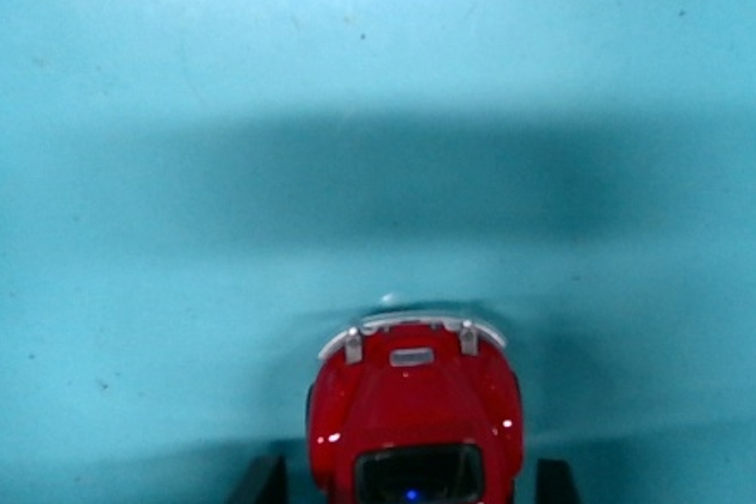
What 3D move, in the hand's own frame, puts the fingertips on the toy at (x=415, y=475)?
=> right by 2 millimeters, up by 22 millimeters, back by 37 millimeters
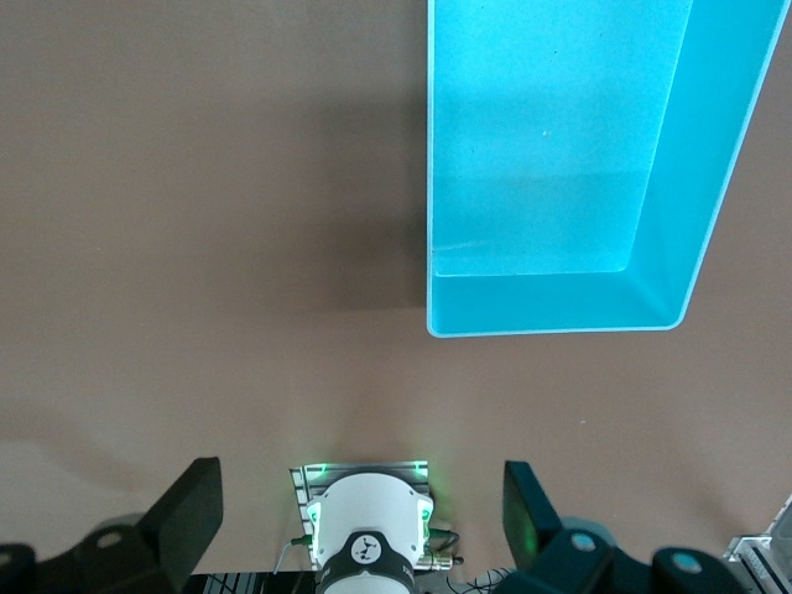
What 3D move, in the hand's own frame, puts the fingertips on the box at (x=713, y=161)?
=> right by 271 millimeters, up by 145 millimeters, forward by 241 millimeters
